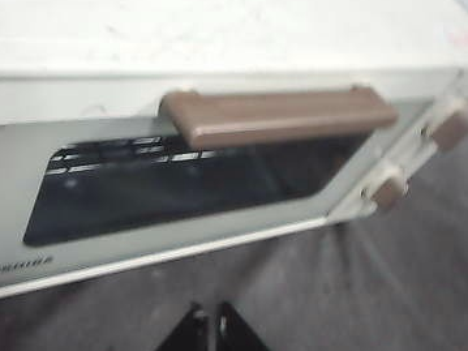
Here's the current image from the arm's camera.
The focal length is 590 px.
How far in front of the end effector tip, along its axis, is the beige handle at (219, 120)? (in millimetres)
Approx. 132 millimetres.
